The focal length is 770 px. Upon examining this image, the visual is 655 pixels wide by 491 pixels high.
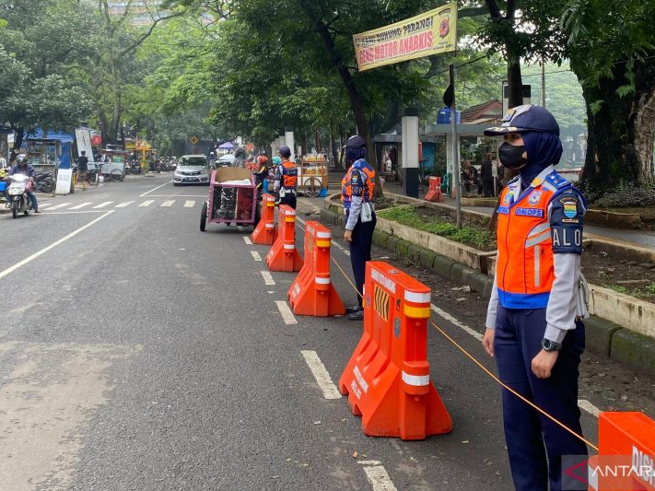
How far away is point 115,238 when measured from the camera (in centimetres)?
1638

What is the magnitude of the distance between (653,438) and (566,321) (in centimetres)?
95

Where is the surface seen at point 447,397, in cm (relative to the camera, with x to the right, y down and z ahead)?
(92, 117, 591)

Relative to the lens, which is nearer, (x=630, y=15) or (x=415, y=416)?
(x=415, y=416)

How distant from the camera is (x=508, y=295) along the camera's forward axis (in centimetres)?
356

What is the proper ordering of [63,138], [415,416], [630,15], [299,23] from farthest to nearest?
[63,138] > [299,23] > [630,15] > [415,416]

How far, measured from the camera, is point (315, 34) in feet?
66.2

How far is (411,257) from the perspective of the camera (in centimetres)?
1352

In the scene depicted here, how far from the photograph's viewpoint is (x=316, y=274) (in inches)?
342

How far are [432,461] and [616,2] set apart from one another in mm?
5428

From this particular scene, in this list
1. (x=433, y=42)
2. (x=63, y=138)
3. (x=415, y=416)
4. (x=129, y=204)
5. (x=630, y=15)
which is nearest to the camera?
(x=415, y=416)

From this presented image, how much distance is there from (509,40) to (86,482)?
9.95 metres

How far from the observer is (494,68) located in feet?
118

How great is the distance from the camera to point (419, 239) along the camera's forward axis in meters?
13.8

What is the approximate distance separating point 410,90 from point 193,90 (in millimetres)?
26397

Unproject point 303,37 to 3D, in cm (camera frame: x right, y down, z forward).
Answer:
(-62, -540, 1994)

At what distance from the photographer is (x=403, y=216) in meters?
17.1

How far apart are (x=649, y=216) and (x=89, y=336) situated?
10.5m

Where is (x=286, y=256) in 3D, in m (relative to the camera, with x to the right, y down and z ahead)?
(-0.64, 0.18, 12.23)

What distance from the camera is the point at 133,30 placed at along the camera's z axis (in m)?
57.8

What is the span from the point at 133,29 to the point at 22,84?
21842 millimetres

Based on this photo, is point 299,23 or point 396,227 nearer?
point 396,227

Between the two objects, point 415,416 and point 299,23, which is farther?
point 299,23
